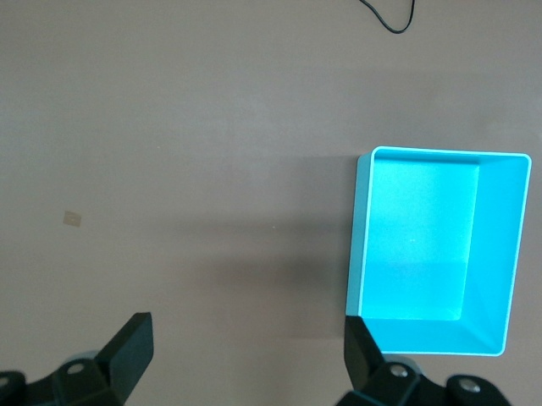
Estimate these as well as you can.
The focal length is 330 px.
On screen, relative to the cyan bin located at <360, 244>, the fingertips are lower.
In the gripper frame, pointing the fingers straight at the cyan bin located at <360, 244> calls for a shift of 15.3 cm to the right and 4.6 cm down.
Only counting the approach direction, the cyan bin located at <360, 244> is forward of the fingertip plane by 35.2 cm.
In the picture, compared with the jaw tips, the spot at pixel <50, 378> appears lower.
